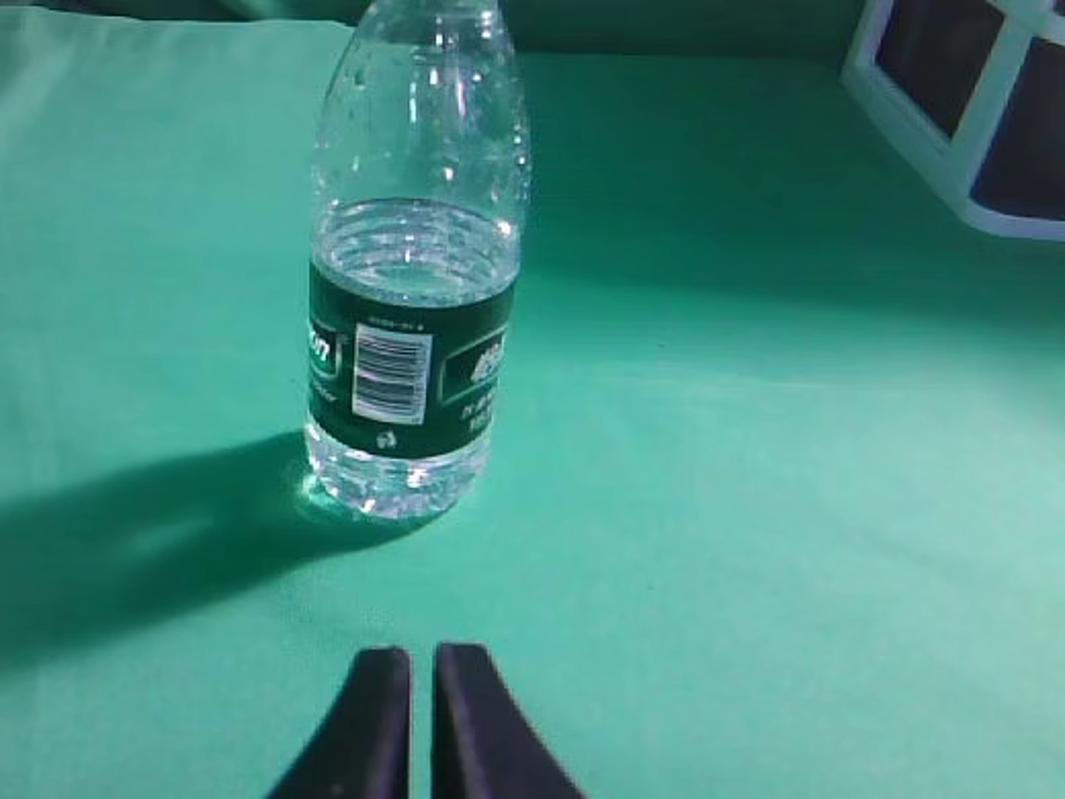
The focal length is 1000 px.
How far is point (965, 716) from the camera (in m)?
0.276
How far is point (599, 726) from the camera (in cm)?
26.5
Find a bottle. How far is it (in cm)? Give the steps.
Pixel: (420, 148)
Edge pixels: (312, 256), (519, 262)
Span in pixels = sqrt((519 - 312)**2 + (262 - 256)**2) = 207 px
Physical span ~ 5.5 cm
Distance = focal length * physical span / span in pixels = 1000 * 5.5 / 207 = 26.6 cm
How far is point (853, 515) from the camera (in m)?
0.336
